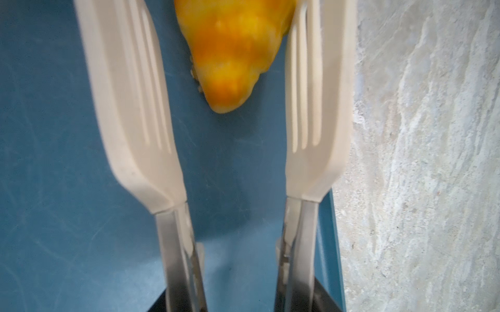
The forward offset of the striped golden croissant at pixel (233, 31) from the gripper's fingertips along the approach axis is 2.7 centimetres.
Depth aside, aligning with the striped golden croissant at pixel (233, 31) needs a move of 0.2 centimetres left and 10.2 centimetres up.
